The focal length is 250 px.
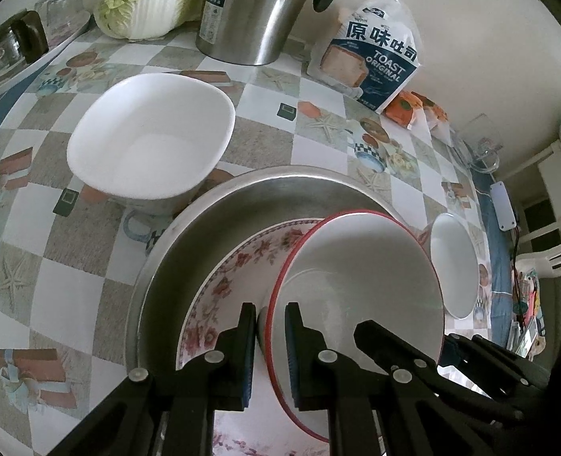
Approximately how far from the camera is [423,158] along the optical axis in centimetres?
34.2

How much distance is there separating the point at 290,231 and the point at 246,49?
0.871 feet

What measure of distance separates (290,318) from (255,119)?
212 mm

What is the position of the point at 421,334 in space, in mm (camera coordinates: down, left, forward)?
(65, -90, 125)

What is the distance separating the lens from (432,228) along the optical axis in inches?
8.06

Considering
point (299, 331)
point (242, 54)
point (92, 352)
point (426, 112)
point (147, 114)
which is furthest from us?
point (426, 112)

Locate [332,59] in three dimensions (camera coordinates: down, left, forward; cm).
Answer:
(-22.9, -7.2, 27.0)

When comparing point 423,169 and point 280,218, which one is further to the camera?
point 423,169

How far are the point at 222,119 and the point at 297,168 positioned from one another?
0.064 m

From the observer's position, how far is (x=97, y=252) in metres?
0.151

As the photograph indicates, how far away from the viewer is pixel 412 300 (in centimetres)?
13.7

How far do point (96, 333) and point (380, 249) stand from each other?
0.680ft

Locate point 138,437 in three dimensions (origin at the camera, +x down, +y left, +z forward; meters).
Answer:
(0.054, 0.037, 0.038)

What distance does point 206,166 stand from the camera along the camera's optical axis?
137mm

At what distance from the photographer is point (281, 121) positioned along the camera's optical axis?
25.5 cm

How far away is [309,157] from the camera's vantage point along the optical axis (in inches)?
9.84

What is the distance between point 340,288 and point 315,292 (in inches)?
0.70

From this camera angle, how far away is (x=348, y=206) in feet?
0.588

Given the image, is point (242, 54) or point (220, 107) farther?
point (242, 54)

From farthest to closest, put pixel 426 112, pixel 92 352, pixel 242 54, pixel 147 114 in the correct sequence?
pixel 426 112
pixel 242 54
pixel 147 114
pixel 92 352

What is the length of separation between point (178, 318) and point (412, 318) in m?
0.141

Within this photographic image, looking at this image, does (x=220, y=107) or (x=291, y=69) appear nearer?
(x=220, y=107)

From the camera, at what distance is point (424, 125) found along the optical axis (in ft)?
1.105
